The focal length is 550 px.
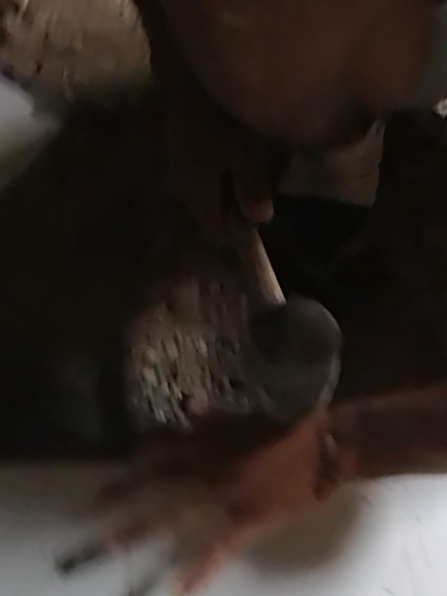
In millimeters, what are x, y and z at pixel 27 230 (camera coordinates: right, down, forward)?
(-196, -63, 597)

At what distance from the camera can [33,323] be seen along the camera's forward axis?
0.55 m

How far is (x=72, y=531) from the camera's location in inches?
16.54

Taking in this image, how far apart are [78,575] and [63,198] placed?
0.37 meters

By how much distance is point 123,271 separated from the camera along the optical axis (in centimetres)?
57.6

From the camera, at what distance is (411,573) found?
0.40 metres

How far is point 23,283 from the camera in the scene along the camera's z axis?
57.7 cm

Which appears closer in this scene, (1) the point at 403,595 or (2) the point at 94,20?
(1) the point at 403,595

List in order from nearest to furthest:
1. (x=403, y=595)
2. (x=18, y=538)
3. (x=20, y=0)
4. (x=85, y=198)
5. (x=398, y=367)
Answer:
(x=403, y=595) → (x=18, y=538) → (x=398, y=367) → (x=85, y=198) → (x=20, y=0)

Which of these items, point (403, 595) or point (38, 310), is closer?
point (403, 595)

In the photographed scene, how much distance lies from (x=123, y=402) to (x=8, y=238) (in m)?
0.22

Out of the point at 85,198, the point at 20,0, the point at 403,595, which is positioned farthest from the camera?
the point at 20,0

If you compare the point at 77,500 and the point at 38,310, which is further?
the point at 38,310

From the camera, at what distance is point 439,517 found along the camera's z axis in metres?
0.41

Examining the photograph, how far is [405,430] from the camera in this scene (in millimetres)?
333

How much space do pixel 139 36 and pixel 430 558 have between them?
630mm

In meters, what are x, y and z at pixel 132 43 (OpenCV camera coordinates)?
(-0.098, -0.279, 0.680)

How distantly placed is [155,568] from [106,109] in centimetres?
46.9

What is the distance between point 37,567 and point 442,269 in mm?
466

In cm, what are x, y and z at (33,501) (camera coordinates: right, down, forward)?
(-15.3, 16.8, 44.1)

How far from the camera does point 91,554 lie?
40.9 cm

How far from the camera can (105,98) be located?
0.64 meters

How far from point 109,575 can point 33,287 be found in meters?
0.29
